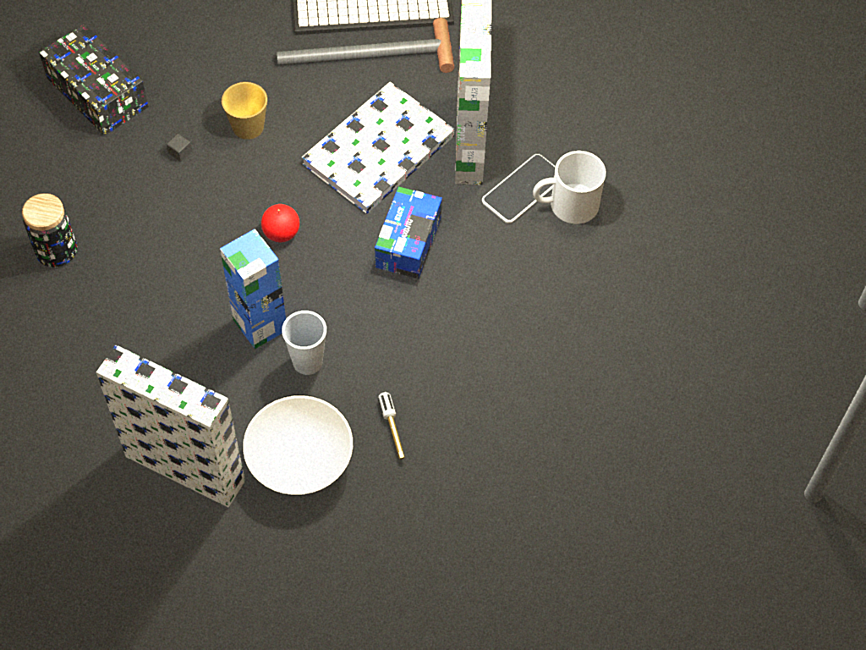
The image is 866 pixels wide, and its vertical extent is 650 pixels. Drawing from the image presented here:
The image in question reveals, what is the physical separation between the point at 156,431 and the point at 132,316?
0.355m

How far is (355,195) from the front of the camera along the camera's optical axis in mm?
2769

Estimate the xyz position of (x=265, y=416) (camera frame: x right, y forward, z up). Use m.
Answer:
(-0.268, 2.534, -0.147)

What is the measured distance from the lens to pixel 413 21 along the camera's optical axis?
9.783ft

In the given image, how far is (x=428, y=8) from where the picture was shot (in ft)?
9.840

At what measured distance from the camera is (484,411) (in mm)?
2584

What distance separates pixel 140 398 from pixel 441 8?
109.1 centimetres

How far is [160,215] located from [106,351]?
0.923ft

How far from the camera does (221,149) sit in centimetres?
284.2

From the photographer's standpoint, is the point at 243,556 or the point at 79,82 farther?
the point at 79,82

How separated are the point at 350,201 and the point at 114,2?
64.8 cm

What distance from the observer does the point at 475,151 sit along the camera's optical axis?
107.37 inches

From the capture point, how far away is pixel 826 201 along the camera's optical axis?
280.6 cm

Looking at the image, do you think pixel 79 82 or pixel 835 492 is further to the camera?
pixel 79 82

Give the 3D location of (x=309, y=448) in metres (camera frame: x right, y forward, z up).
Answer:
(-0.199, 2.542, -0.198)

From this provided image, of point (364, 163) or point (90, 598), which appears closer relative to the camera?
point (90, 598)

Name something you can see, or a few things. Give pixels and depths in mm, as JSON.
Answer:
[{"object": "box", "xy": [254, 288], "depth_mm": 2485}, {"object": "cup", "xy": [305, 341], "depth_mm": 2615}]

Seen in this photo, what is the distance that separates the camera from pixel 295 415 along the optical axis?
2553 millimetres
